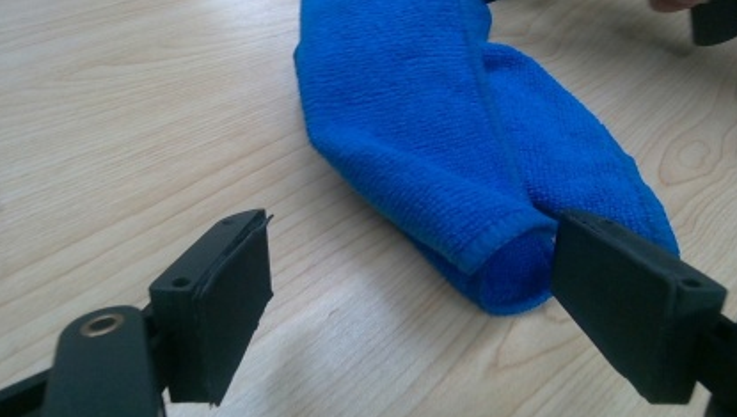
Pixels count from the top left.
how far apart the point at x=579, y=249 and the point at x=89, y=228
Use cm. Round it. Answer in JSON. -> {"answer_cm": 17}
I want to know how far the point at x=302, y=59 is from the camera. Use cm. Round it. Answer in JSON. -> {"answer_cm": 15}
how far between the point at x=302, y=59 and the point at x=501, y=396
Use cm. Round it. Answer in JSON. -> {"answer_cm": 14}
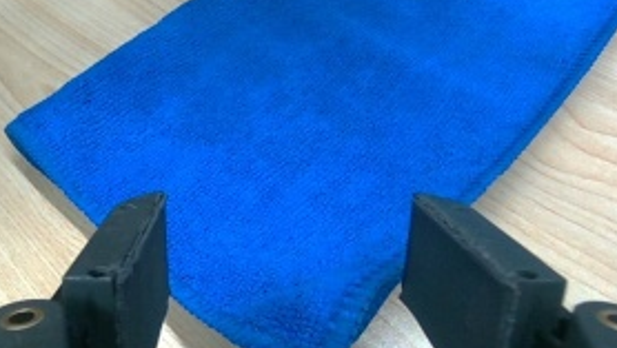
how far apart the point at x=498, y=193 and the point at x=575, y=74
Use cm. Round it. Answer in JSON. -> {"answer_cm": 6}
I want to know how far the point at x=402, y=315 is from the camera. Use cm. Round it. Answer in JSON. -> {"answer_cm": 14}
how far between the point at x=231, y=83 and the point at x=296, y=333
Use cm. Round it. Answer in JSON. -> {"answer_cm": 11}
